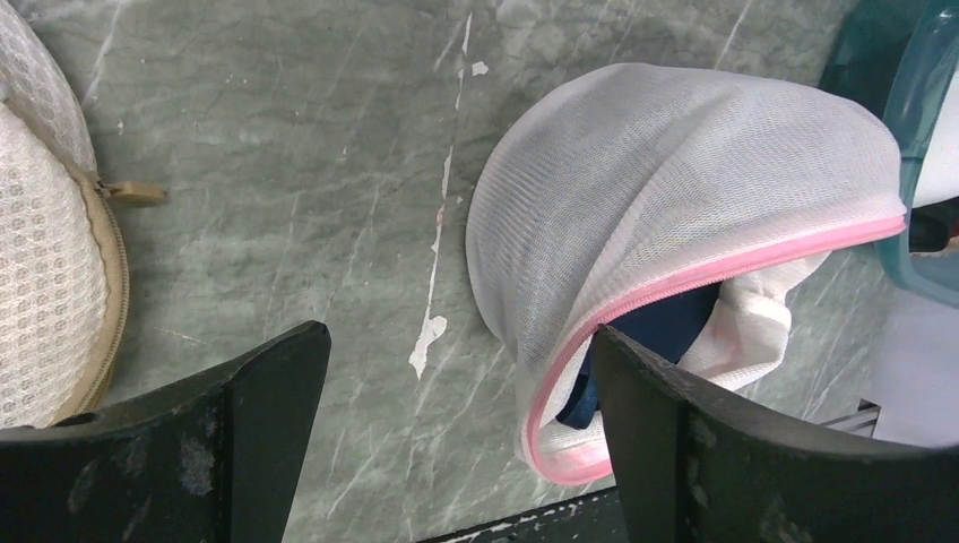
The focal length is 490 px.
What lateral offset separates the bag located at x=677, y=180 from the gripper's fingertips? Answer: 7.3 centimeters right or so.
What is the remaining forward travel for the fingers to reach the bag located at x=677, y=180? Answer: 4.8 centimeters more.
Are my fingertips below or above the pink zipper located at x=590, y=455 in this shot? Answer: In the shot, the fingertips are above the pink zipper located at x=590, y=455.
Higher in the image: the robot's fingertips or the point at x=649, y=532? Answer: In the image, the robot's fingertips appear higher than the point at x=649, y=532.
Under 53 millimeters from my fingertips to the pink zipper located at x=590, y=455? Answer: No.
